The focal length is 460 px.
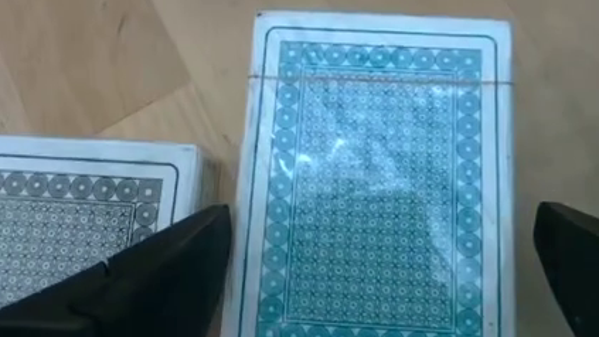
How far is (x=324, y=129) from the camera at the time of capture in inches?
4.42

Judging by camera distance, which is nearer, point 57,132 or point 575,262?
point 575,262

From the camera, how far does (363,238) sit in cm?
10.8

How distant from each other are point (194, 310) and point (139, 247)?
0.016m

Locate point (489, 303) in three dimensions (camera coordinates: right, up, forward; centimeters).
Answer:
(4.3, -3.1, 10.2)

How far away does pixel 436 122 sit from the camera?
109 millimetres

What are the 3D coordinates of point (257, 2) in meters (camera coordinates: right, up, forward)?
(-0.013, 0.051, 0.140)

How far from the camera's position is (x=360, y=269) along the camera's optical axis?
0.107 metres

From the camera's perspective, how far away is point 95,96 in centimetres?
14.1

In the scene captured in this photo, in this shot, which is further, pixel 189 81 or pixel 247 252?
pixel 189 81

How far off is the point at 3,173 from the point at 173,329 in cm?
7.1

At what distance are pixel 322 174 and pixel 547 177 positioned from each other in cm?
6.4

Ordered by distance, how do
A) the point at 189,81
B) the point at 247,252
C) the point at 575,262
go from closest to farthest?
the point at 575,262
the point at 247,252
the point at 189,81

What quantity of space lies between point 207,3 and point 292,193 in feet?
0.228

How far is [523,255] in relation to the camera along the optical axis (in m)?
0.120

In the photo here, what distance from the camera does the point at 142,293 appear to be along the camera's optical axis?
0.071 meters

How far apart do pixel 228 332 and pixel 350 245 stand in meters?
0.034

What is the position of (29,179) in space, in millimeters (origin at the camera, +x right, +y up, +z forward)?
(-67, -2, 120)

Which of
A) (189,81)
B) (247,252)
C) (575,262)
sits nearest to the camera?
(575,262)

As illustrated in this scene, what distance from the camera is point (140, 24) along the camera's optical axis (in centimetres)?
14.3

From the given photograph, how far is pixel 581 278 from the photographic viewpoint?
85mm

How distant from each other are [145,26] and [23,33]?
0.038 meters
